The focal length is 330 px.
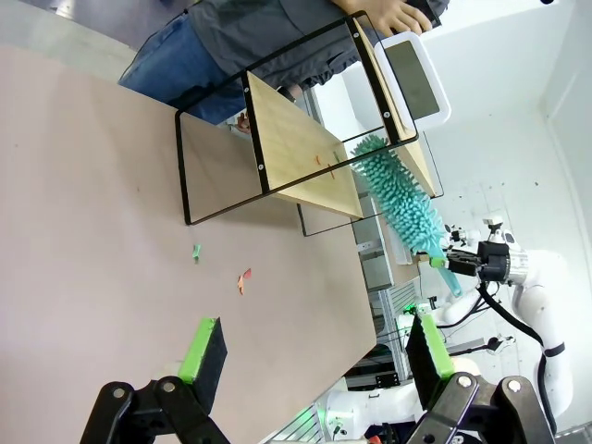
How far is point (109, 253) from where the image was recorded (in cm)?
38.3

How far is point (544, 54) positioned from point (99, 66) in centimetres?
395.3

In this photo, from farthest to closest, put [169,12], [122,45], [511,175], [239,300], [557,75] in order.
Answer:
[511,175] > [557,75] > [169,12] > [122,45] > [239,300]

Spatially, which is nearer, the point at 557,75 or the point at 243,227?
the point at 243,227

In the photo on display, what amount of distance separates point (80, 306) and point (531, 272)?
2.640 feet

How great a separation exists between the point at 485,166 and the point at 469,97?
1.002 m

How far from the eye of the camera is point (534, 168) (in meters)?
3.592

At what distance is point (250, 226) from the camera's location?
0.689m

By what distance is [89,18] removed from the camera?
1.368 m

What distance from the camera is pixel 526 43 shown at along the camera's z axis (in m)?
2.346

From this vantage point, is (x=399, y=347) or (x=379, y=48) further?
(x=399, y=347)

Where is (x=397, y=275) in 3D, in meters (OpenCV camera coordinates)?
(0.696, 0.264, 2.384)

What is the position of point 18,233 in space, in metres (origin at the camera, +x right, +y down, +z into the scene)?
(-0.313, -0.006, 0.274)

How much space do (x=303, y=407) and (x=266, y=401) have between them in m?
0.132

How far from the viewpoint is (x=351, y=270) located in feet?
3.807

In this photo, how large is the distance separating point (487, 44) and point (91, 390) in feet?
11.707

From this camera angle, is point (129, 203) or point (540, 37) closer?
point (129, 203)

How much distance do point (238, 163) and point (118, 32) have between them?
1.738 m

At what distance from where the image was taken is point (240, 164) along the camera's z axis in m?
0.717

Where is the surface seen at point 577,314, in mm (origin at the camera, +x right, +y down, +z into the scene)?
(3462, 953, 3114)

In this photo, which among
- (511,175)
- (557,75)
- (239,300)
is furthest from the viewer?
(511,175)

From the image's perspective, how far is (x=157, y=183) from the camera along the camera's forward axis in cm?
49.1

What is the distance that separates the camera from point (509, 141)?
3.776m
